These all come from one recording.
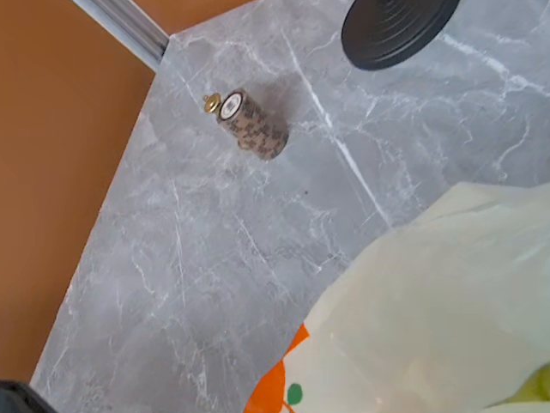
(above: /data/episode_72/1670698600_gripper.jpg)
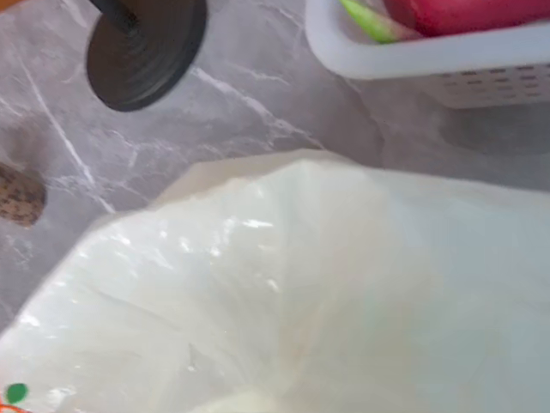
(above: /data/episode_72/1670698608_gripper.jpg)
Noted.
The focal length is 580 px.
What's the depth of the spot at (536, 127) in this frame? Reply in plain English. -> Maybe 0.335 m.
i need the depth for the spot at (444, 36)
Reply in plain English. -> Looks like 0.270 m.
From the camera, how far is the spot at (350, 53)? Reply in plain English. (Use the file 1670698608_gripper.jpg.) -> Around 0.266 m.
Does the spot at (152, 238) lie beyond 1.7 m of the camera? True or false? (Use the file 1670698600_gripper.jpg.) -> False.
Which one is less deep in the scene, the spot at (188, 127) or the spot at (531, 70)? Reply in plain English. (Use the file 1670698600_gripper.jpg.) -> The spot at (531, 70) is closer to the camera.
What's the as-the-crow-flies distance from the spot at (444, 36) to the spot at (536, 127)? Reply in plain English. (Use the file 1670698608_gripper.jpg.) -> I'd say 0.094 m.
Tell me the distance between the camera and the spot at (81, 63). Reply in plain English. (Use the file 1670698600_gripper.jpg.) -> 0.879 m.
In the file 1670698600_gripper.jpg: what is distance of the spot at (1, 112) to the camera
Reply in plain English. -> The depth is 0.782 m.
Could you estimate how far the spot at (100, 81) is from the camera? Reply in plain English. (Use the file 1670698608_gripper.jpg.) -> About 0.473 m.
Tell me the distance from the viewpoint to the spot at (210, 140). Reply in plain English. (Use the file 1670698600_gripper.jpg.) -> 0.726 m or so.
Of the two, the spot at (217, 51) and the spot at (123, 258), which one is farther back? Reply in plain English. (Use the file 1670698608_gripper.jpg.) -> The farther one is the spot at (217, 51).
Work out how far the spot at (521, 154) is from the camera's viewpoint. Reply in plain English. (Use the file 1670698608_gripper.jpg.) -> About 0.332 m.
